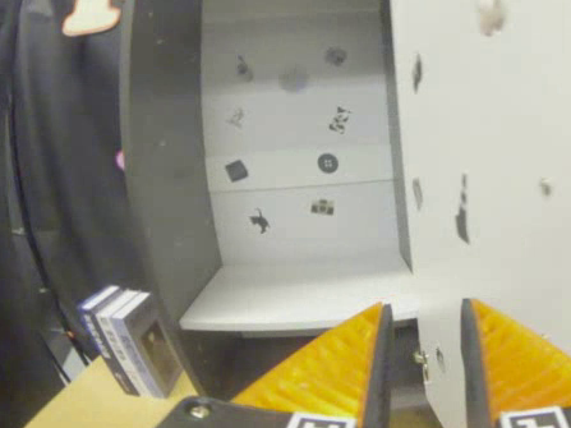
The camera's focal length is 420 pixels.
How long would a straight line from the grey cabinet at [164, 176] to the surface at [203, 22] be in cm? Round it. Tell me briefly. Not visible? Then just say 'none'.
That's roughly 39 cm.
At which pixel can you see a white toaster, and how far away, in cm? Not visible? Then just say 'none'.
none
is the surface at [221, 14] closer than 60 cm to the camera
(Y/N)
N.
